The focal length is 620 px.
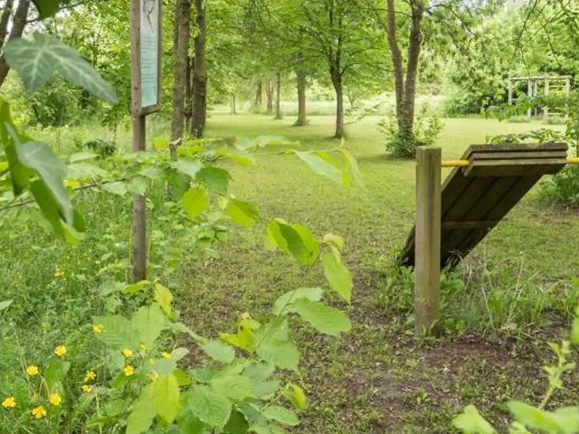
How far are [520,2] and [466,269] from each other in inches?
202

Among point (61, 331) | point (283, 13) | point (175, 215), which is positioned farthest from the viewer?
point (283, 13)

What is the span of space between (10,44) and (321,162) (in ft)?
1.61

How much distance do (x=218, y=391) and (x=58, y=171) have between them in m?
0.50

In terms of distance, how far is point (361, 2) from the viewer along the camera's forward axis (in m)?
13.3

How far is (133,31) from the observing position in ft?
10.3

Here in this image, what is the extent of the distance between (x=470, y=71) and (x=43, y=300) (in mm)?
8792

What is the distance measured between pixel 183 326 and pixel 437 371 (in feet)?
8.94

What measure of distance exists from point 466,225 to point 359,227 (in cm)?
260

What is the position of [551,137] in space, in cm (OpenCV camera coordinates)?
(287, -94, 723)

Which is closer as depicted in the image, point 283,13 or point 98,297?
point 98,297

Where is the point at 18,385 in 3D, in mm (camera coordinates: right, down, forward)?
(-1133, 681, 2543)

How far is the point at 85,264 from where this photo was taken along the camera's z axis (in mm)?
4506

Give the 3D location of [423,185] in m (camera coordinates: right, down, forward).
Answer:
(0.75, -0.21, 3.72)

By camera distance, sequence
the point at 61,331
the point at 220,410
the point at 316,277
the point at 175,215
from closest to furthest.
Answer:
the point at 220,410 → the point at 61,331 → the point at 175,215 → the point at 316,277

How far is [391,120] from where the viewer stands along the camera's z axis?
550 inches

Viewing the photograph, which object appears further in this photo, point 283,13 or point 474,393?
point 283,13

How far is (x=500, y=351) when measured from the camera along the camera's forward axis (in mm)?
3951

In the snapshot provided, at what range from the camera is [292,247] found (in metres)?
1.04

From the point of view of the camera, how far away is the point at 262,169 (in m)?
10.1

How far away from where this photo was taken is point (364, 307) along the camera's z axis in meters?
4.56

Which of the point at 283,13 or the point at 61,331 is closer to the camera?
the point at 61,331

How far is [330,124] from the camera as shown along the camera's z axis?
917 inches
